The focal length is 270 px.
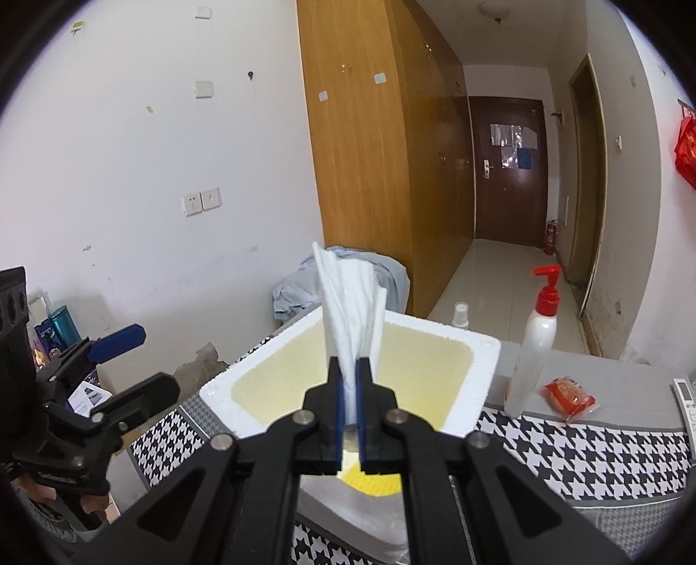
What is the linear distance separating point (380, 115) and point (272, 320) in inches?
48.52

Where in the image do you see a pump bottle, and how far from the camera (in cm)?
[537,348], 23.2 cm

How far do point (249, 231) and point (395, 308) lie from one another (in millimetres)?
833

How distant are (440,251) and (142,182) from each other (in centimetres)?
187.7

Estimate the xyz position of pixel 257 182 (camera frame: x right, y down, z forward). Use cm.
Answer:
(-44.2, -55.3, 116.8)

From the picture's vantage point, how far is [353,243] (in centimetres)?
157.8

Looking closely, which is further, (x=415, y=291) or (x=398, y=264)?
(x=415, y=291)

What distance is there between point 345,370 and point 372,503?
0.07m

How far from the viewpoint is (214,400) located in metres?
0.17

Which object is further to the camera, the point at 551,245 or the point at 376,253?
the point at 551,245

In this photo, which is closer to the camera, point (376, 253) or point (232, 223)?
point (232, 223)

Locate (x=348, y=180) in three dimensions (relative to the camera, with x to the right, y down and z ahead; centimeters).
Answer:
(0.0, -64.6, 139.2)

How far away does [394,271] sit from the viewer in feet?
4.50

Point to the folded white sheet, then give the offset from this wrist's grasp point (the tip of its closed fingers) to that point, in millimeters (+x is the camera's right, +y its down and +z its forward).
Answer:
(353, 313), offset (1, -28, 5)

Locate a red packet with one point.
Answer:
[568,398]

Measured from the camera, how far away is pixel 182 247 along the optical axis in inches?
36.45

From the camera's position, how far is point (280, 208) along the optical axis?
1324 millimetres

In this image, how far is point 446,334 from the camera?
0.21m

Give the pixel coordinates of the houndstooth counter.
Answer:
(587, 452)

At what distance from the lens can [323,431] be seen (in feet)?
0.25

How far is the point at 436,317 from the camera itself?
73.21 inches
